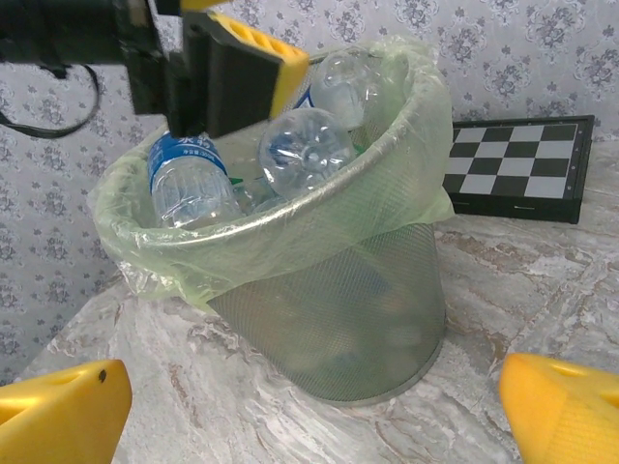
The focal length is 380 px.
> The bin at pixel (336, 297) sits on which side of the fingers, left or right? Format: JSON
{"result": "right"}
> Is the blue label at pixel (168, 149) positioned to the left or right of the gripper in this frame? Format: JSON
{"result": "left"}
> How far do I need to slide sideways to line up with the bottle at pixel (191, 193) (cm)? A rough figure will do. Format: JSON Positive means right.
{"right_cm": -8}
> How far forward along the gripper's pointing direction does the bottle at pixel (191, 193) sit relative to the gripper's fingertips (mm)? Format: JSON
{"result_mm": 182}
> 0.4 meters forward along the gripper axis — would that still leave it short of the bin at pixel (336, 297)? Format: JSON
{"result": false}
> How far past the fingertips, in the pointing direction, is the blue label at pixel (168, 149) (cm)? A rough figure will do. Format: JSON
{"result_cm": 23}
